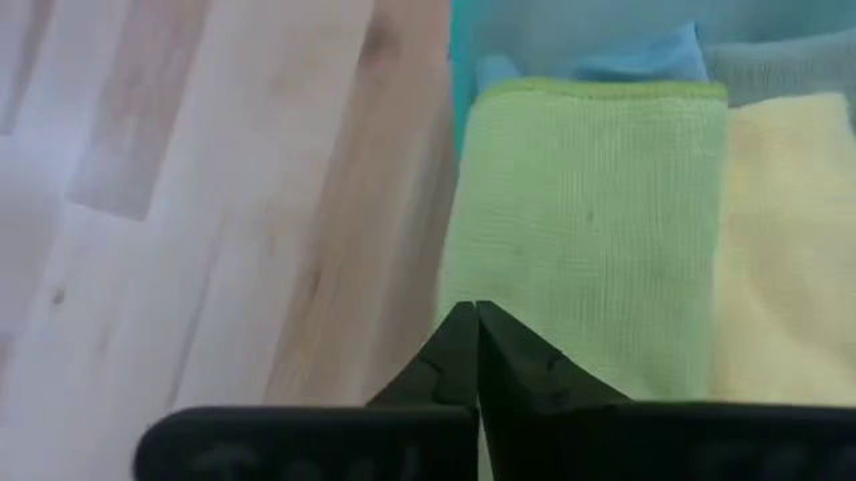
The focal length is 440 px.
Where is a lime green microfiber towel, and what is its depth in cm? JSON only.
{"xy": [583, 227], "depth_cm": 13.4}
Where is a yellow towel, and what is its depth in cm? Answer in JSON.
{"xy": [773, 167], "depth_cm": 16.5}
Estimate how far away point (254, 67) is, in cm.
22.7
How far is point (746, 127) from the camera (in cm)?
17.1
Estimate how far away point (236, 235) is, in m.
0.218
